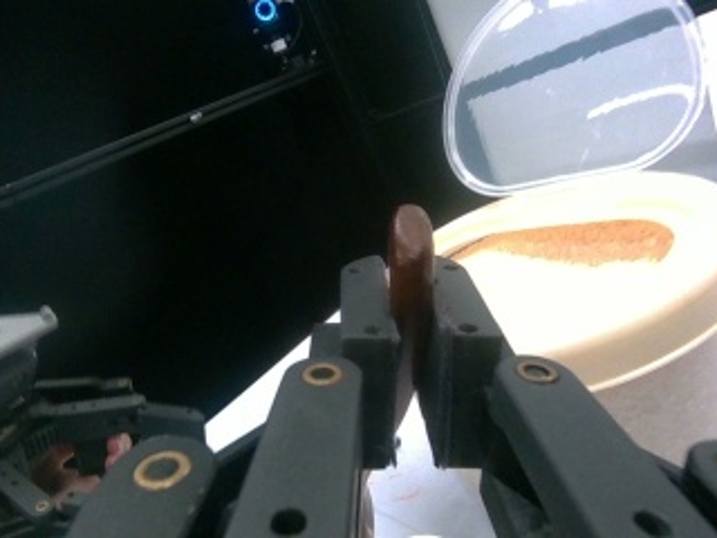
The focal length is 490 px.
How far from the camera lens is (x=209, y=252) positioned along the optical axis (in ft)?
4.130

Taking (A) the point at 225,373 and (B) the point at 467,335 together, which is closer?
(B) the point at 467,335

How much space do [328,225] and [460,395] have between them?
1.462m

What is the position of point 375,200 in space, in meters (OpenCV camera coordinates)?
(0.055, -0.223, 1.589)

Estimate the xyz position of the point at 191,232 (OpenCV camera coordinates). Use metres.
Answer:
(-0.421, -0.093, 1.224)

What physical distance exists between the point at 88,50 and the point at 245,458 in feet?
4.202

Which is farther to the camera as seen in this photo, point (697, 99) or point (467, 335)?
point (697, 99)

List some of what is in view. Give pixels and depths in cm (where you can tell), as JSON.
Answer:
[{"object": "brown spoon", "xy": [408, 254], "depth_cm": 8.9}, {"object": "cream container", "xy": [608, 297]}]

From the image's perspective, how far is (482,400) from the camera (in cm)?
7.8

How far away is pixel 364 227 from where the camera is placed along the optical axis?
1601 millimetres

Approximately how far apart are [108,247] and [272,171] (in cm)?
49.5

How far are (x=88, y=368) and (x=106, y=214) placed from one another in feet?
1.127

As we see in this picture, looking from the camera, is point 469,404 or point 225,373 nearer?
point 469,404

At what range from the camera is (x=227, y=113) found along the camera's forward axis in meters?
1.280

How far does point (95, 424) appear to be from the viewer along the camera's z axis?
0.267m

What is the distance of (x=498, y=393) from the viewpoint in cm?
7.1

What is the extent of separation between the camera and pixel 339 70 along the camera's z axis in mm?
1474

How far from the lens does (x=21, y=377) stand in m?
0.260
